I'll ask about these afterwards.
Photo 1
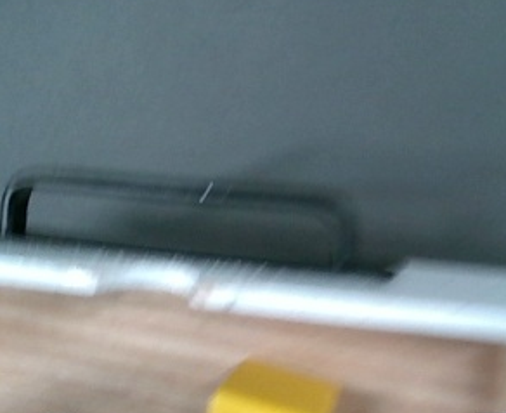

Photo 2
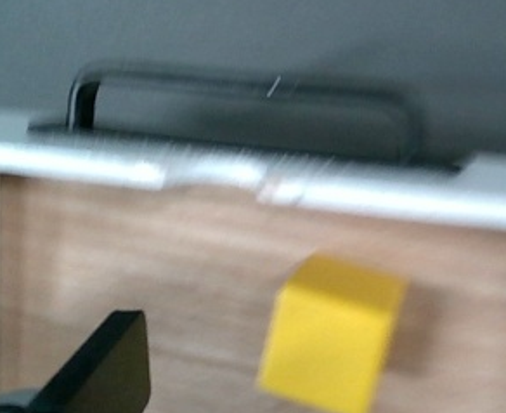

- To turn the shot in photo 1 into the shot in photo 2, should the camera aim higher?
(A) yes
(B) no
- B
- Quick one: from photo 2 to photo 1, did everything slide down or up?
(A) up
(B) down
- B
